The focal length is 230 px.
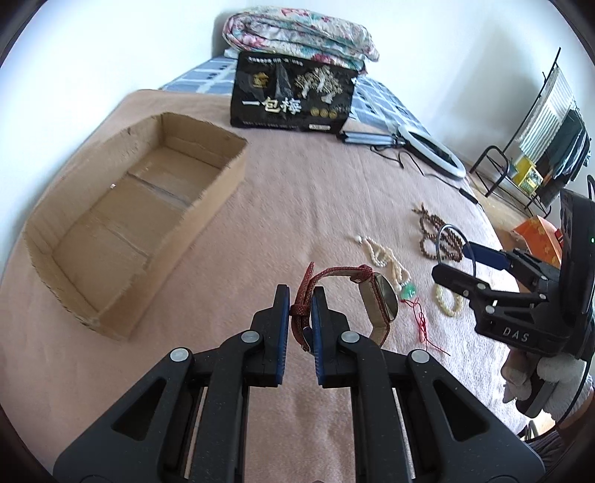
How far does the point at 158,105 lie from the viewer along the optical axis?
1.250 feet

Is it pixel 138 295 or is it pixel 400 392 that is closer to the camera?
pixel 400 392

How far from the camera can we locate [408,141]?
525 mm

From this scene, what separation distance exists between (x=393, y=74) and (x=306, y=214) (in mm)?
1611

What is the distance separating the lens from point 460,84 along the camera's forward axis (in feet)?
3.85

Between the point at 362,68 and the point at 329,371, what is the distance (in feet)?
4.01

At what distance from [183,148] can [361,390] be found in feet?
1.15

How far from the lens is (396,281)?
0.860 ft

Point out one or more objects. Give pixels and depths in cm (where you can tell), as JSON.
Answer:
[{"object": "wristwatch", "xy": [376, 301], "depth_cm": 12.2}, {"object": "metal rack", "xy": [496, 149]}]

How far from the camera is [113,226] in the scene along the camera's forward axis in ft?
0.66

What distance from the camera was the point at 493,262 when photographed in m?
0.17

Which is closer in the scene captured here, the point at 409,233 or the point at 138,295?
the point at 138,295

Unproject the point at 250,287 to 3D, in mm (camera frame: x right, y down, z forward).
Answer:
(-47, 52, 217)

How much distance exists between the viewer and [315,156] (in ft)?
1.26

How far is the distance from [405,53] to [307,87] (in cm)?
142.9

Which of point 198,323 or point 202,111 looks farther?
point 202,111

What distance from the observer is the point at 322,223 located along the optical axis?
0.29m

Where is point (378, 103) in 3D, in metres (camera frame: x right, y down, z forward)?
(0.333, -0.543, 0.803)
